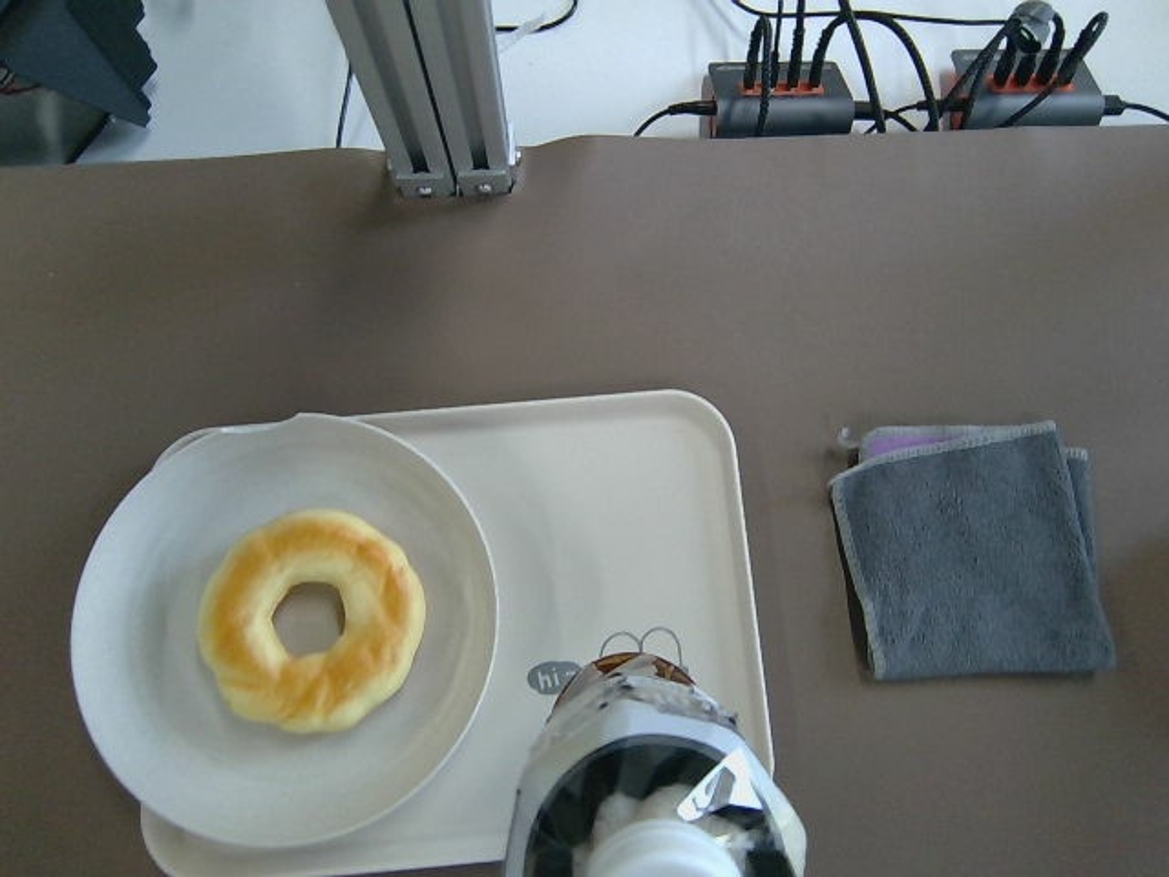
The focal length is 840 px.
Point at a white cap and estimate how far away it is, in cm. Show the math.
Pixel: (651, 848)
Edge pixels: (596, 847), (724, 847)
Size in pixels = 724 - 596 = 128 px
Real size ≈ 2.2 cm
Depth = focal length · real size / size in pixels = 840 · 2.2 / 128 = 14.4 cm
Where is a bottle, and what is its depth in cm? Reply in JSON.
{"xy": [643, 784], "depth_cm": 16.6}
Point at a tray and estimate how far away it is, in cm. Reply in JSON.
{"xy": [607, 501], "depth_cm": 44.8}
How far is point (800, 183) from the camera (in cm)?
48.5
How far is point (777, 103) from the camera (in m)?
0.566
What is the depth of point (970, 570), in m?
0.438
